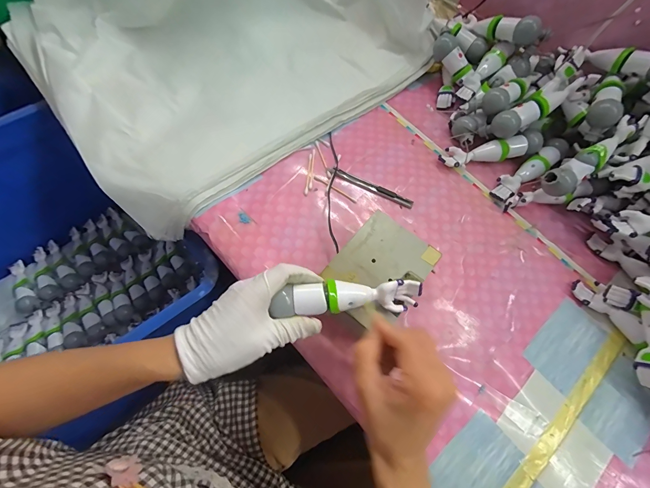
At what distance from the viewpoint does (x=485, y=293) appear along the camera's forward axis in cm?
39.4

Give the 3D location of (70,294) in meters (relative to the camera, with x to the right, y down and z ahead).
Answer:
(-0.570, 0.112, 0.696)

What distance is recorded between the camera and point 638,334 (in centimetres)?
36.6

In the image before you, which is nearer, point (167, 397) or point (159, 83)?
point (167, 397)

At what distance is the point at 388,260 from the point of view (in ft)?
1.129

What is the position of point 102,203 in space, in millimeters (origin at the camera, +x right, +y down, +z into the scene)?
(-549, -101, 768)

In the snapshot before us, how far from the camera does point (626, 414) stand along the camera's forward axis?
0.344 m

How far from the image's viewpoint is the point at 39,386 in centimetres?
25.5

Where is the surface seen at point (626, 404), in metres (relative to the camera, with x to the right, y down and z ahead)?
(0.337, 0.179, 0.348)

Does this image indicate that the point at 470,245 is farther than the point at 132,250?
No

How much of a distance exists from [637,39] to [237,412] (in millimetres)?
765

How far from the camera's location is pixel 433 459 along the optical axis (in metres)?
0.317

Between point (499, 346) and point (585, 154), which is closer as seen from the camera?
point (499, 346)

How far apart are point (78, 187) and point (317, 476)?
77.4 cm

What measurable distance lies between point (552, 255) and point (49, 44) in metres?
0.825

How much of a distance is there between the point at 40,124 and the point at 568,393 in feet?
2.936

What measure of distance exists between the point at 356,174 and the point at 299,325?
0.819 feet

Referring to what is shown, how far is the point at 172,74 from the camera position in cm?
52.6

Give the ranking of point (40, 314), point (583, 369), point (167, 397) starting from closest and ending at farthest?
point (583, 369)
point (167, 397)
point (40, 314)

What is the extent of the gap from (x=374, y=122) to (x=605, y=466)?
0.506 meters

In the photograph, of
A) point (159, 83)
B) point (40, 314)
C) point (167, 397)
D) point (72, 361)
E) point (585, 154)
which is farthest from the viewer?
point (40, 314)

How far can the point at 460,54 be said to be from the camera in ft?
1.616

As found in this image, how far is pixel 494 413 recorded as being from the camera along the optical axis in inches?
13.17
